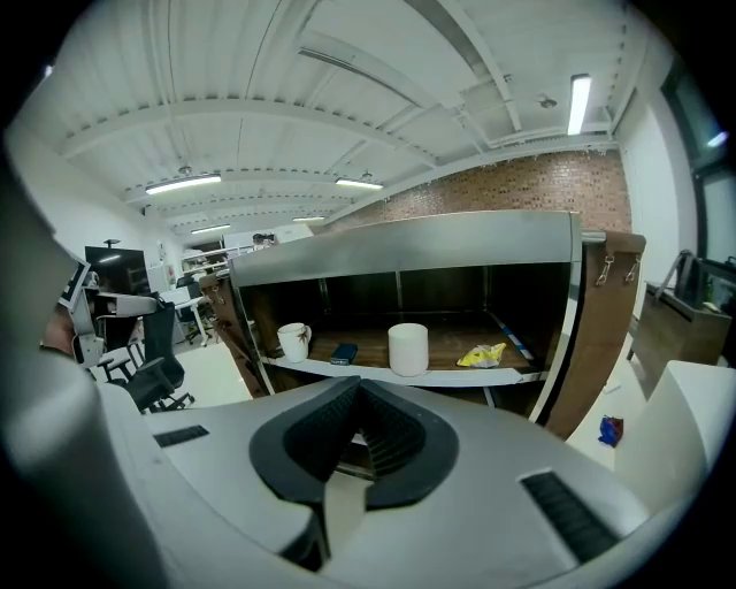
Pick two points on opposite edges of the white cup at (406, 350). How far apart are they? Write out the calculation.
Physical size ≈ 8.1 cm
Endpoints: (389, 350), (428, 350)
Size in the image = 428 - 389 = 39 px
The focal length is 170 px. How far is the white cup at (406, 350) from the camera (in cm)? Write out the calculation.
Depth = focal length * physical size / size in the image = 170 * 8.1 / 39 = 35.3 cm
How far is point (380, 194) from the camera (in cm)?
415.3
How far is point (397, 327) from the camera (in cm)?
38.4
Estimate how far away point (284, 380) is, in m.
0.54
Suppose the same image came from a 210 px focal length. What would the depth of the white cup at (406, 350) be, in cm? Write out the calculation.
Depth = focal length * physical size / size in the image = 210 * 8.1 / 39 = 43.6 cm
